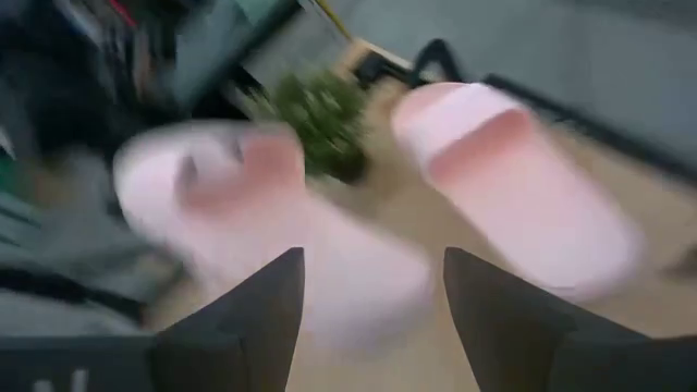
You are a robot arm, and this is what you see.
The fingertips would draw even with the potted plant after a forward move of 38 cm.
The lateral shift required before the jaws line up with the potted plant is 5 cm left.
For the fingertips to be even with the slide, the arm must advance 11 cm.
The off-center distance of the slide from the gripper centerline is 9 cm left.
